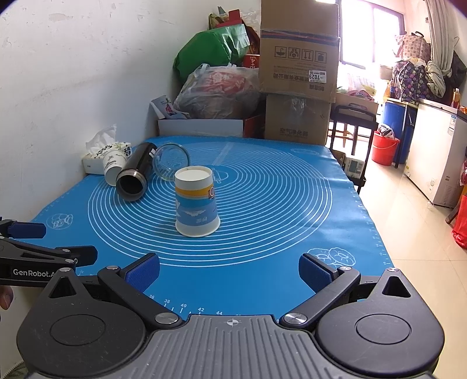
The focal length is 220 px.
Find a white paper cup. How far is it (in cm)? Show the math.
Pixel: (198, 219)
Edge pixels: (197, 165), (198, 237)
Span in pixels = √((198 − 197)² + (237 − 165)²) = 72 px
True span ≈ 10.0 cm
Depth = focal length × true span ÷ span in pixels = 220 × 10.0 ÷ 72 = 30.6 cm
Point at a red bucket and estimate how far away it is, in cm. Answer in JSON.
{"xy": [385, 147], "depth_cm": 179.2}
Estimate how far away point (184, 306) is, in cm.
20.7
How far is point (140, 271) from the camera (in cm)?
10.4
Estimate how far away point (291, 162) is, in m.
0.560
